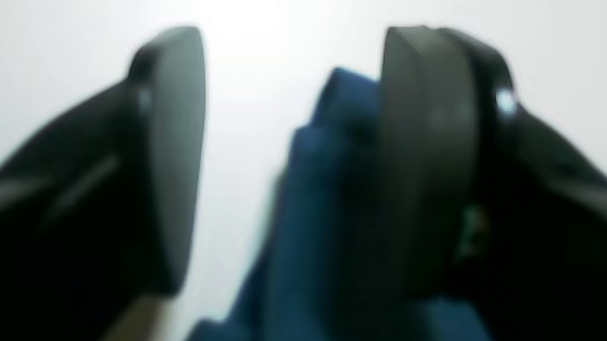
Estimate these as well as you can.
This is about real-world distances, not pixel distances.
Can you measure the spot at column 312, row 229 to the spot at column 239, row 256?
0.017 meters
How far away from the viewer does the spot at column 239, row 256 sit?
0.138 meters
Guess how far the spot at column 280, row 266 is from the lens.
0.133 meters
